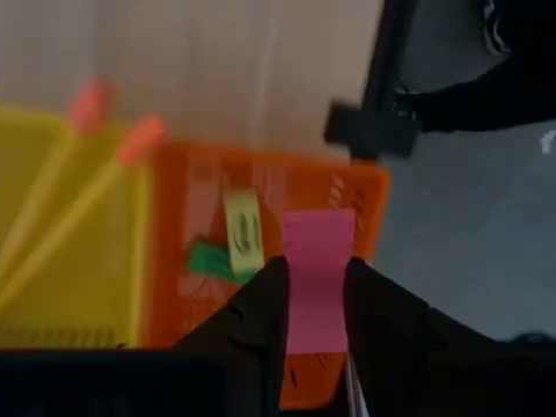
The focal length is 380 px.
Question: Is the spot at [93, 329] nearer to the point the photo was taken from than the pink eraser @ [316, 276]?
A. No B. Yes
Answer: A.

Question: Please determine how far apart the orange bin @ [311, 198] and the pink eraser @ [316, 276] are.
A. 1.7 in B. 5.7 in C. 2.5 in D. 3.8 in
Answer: B.

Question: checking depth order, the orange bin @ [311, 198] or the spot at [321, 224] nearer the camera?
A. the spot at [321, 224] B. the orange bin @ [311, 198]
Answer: A.

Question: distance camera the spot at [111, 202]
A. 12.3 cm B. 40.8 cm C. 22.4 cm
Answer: C.

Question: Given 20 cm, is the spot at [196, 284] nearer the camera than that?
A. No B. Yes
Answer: A.

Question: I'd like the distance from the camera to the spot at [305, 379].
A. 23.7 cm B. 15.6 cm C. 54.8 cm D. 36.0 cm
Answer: A.

